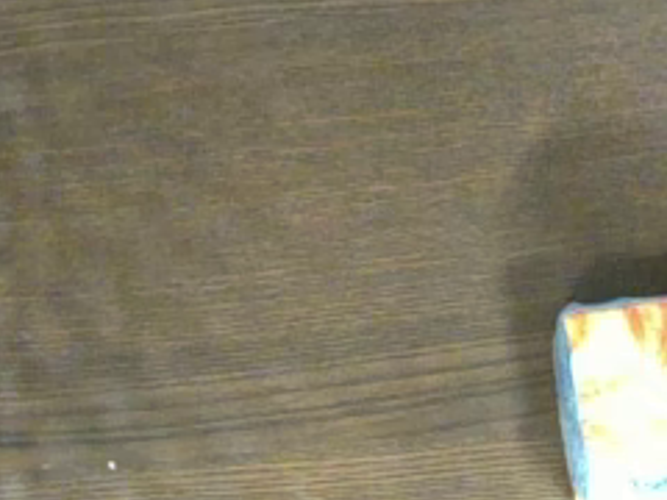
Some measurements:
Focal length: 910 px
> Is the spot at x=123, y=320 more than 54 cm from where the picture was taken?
No
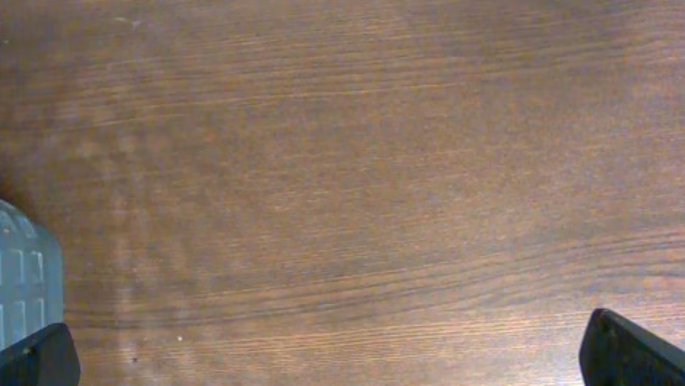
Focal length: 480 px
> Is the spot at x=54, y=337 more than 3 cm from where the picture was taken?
Yes
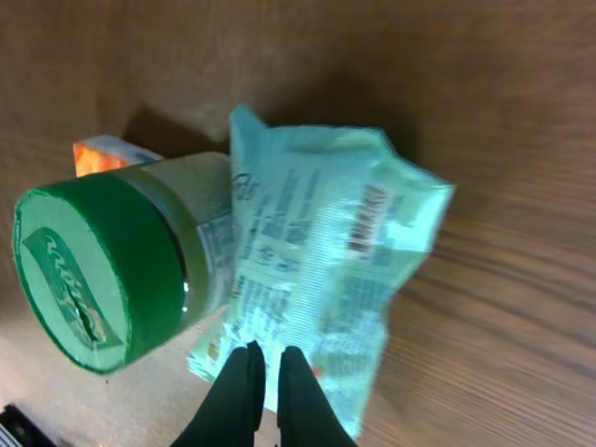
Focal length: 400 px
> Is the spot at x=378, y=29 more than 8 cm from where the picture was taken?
Yes
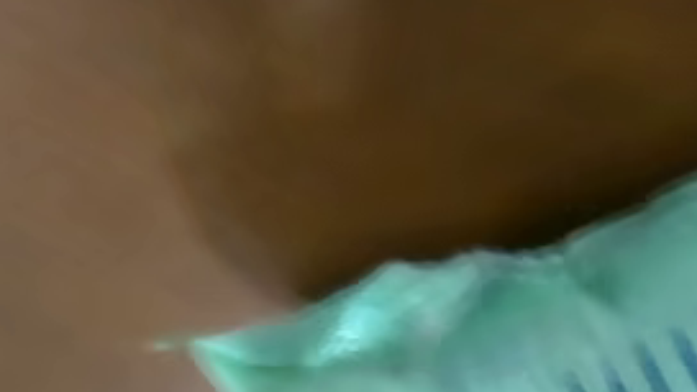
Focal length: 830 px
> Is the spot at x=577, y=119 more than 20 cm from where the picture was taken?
No
